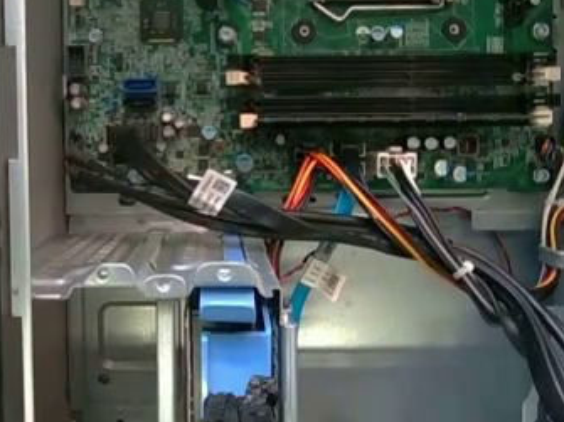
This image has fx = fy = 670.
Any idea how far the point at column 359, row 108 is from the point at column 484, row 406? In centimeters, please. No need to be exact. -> 18 cm.
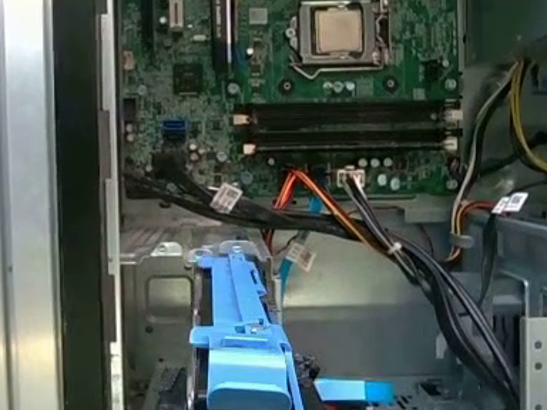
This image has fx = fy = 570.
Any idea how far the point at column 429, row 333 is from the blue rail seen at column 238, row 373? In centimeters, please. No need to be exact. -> 36 cm.
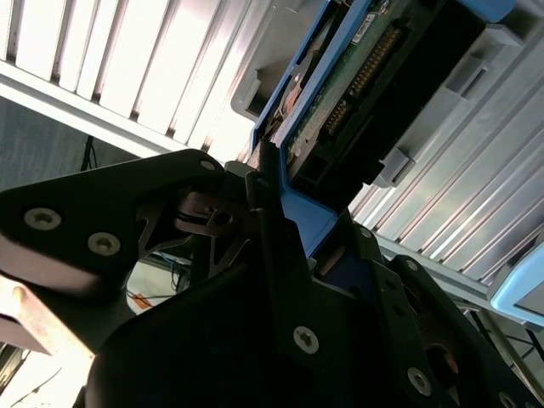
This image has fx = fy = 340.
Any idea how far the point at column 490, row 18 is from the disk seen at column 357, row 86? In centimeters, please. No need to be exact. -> 4 cm.
